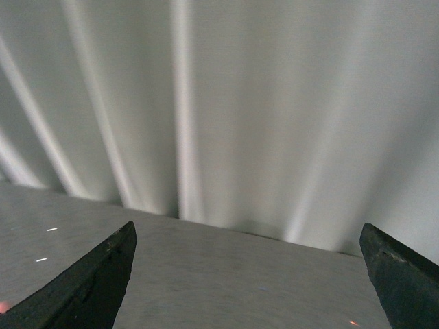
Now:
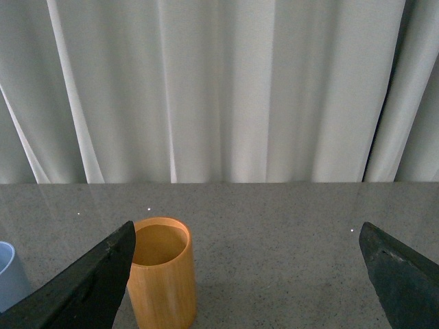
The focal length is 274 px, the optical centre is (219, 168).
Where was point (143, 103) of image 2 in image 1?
[276, 143]
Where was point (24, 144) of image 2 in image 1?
[118, 171]
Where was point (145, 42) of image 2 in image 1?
[308, 63]
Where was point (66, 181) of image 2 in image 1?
[159, 211]
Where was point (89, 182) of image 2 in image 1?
[185, 219]
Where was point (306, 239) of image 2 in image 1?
out of view
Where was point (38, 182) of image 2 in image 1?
[128, 207]
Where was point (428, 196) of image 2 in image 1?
out of view
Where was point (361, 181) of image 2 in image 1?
out of view
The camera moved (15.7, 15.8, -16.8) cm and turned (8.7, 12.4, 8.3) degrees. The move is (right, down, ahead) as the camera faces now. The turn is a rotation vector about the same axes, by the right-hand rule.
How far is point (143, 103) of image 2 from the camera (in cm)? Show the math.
Same point in image 1: (276, 143)
Lens distortion: small
Corrected for the turn = (276, 143) rotated by (-8.7, -12.4, -8.3) degrees = (215, 181)
Shift in y = 181 - 103 = 78 px
Pixels from centre = 181 - 168 = 13 px
Depth = (focal length × move down - pixels from centre × move ahead) / shift = (274 × 15.8 - 13 × (-16.8)) / 78 = (4329.2 - (-218.4)) / 78 = 4547.6 / 78 = 58.3 cm
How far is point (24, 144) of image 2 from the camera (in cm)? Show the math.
Same point in image 1: (118, 171)
Lens distortion: small
Corrected for the turn = (118, 171) rotated by (-8.7, -12.4, -8.3) degrees = (46, 237)
Shift in y = 237 - 144 = 93 px
Pixels from centre = 237 - 168 = 69 px
Depth = (focal length × move down - pixels from centre × move ahead) / shift = (274 × 15.8 - 69 × (-16.8)) / 93 = (4329.2 - (-1159.2)) / 93 = 5488.4 / 93 = 59.0 cm
